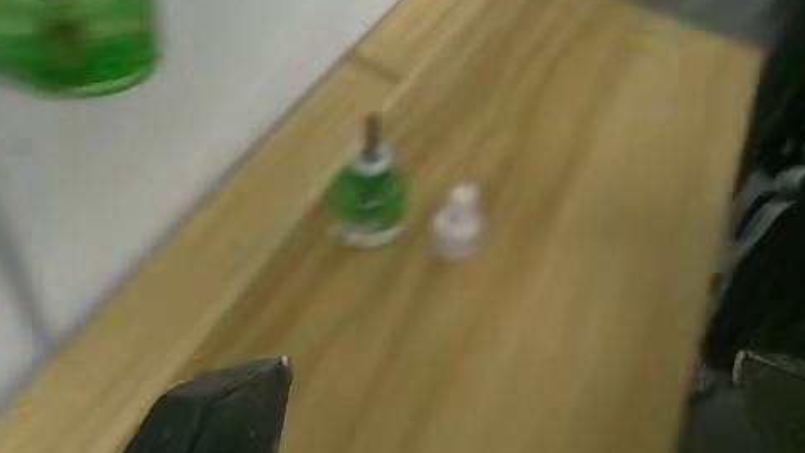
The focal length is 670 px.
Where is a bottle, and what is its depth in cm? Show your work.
Position in the image: (367, 196)
Opposite edges: (335, 181), (405, 181)
Apparent span = 405 - 335 = 70 px
Real span: about 3.9 cm
Depth = focal length * real span / apparent span = 670 * 3.9 / 70 = 37.3 cm
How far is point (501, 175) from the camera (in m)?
0.443
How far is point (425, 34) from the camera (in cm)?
52.7
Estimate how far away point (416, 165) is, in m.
0.437
